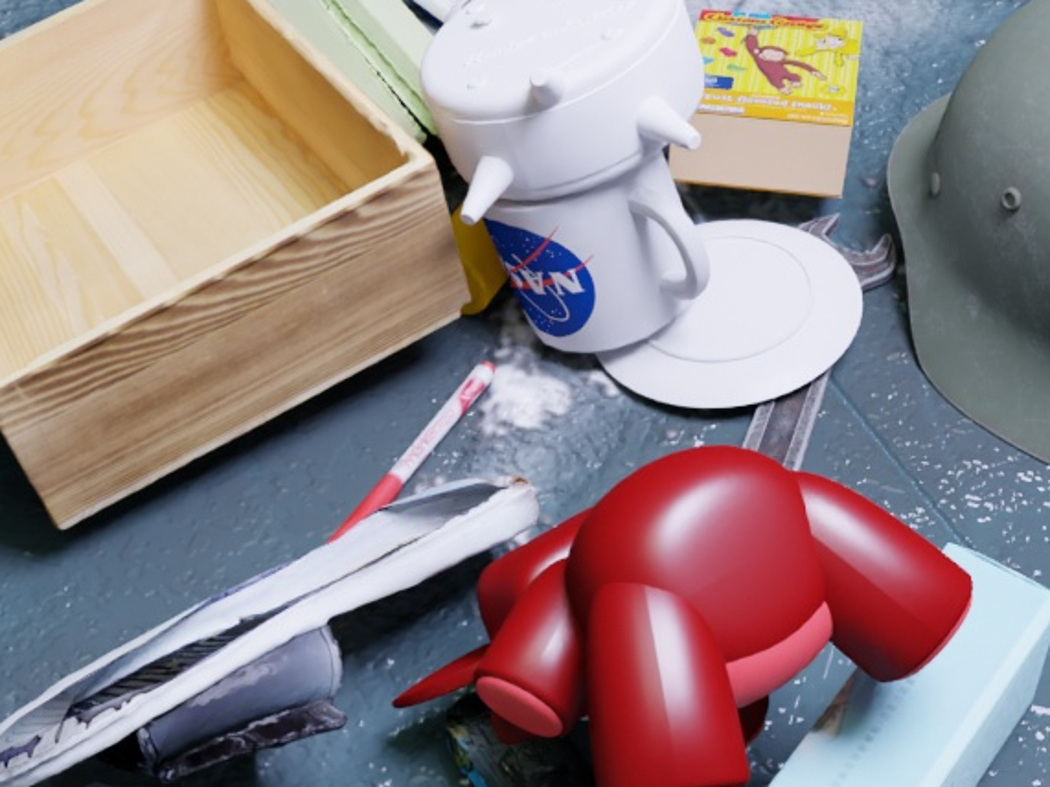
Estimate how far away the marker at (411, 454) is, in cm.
80.6
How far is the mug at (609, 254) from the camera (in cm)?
81.2
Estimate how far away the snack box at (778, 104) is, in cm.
89.9
